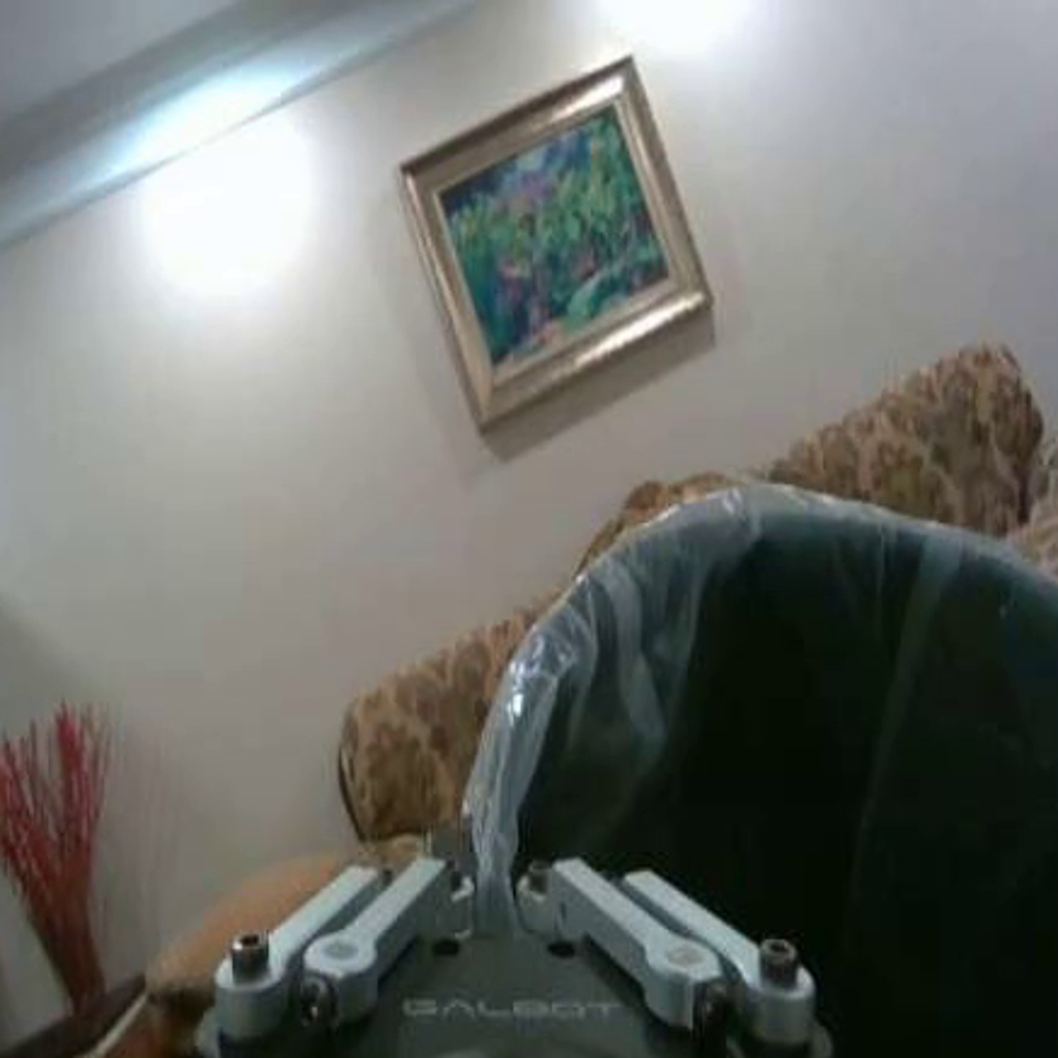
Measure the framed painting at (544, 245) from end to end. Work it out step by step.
Actual span ≈ 79.2 cm
Edge pixels: (434, 282), (678, 201)
Span in the image = √((678 − 434)² + (282 − 201)²) = 257 px
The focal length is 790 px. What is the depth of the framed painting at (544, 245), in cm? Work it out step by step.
Depth = focal length × actual span / span in the image = 790 × 79.2 / 257 = 243.5 cm
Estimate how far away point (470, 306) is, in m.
2.409
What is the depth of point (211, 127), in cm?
239.9
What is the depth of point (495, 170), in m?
2.413
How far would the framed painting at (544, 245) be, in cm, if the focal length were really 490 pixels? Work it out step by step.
Depth = focal length × actual span / span in the image = 490 × 79.2 / 257 = 151.0 cm
